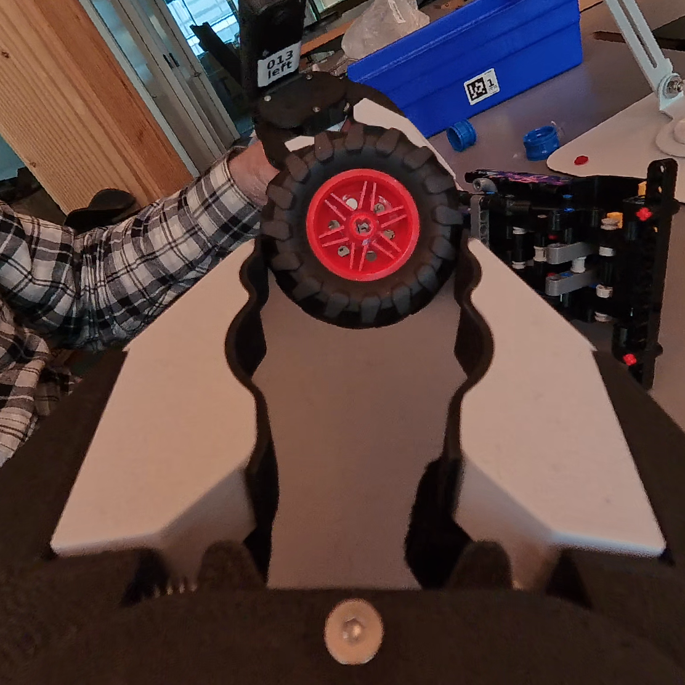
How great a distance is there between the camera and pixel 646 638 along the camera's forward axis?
0.055 metres

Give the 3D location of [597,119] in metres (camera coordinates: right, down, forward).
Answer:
(0.248, -0.221, 0.447)

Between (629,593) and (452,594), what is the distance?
0.84 inches

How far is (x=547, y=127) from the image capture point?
0.434 m

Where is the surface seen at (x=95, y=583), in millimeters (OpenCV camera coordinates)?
(-28, 26, 62)

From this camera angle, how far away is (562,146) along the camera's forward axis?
1.437ft

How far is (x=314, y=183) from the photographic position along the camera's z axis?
0.423 feet

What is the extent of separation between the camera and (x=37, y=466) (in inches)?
2.91

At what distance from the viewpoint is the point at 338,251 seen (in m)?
0.133

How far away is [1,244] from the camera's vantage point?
1.473ft

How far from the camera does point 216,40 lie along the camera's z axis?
2.188m

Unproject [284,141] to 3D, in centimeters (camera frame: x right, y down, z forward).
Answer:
(-4.1, -15.2, 35.2)

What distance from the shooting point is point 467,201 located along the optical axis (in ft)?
0.966
